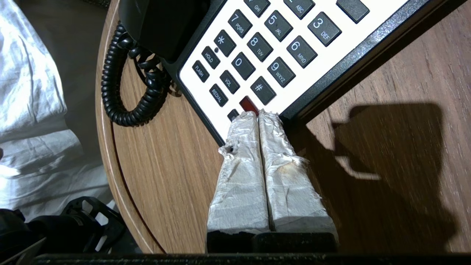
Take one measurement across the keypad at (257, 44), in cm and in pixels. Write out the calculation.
Actual span ≈ 1.5 cm
Edge pixels: (251, 37), (267, 56)
Span in pixels = √((267 - 251)² + (56 - 37)²) = 25 px
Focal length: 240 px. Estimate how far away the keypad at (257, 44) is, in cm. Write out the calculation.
Distance = focal length · actual span / span in pixels = 240 · 1.5 / 25 = 14.4 cm
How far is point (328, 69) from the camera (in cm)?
12.0
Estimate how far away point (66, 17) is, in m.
0.383
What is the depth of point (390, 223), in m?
0.149
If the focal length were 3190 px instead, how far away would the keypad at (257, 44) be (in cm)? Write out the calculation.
Distance = focal length · actual span / span in pixels = 3190 · 1.5 / 25 = 191.4 cm
